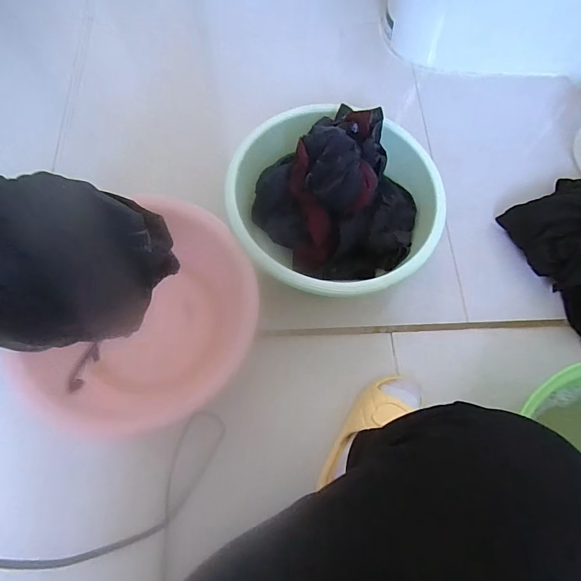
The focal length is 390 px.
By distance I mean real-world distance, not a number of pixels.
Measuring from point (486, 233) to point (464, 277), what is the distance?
0.328 ft

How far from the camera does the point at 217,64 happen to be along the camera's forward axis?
1297 millimetres

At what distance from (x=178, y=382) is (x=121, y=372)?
0.395ft

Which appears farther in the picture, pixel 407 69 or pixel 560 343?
pixel 407 69

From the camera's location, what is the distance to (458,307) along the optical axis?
71.3 centimetres

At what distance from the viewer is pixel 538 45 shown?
879 mm

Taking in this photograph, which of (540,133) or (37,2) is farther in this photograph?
(37,2)

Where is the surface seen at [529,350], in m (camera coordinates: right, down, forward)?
(0.448, 0.112, 0.722)

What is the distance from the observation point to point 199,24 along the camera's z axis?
1243mm

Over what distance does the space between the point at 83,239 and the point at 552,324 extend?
2.537ft

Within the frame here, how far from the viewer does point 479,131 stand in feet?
2.896

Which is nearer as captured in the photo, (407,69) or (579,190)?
(579,190)

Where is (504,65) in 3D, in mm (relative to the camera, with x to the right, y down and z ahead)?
(524, -551, 935)

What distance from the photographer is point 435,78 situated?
2.966 ft

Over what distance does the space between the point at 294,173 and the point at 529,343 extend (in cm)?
53.6

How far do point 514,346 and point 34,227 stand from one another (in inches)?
30.09

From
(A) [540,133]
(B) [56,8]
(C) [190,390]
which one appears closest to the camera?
(C) [190,390]

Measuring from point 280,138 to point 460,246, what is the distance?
403mm

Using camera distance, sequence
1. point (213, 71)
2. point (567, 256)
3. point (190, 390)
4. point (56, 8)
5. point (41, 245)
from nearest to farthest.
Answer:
point (41, 245) < point (190, 390) < point (567, 256) < point (213, 71) < point (56, 8)

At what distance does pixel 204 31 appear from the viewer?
1255 mm

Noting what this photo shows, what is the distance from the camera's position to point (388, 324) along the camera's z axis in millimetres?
704

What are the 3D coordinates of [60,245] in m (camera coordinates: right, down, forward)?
(-0.179, -0.035, 0.303)

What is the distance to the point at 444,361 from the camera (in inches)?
27.79
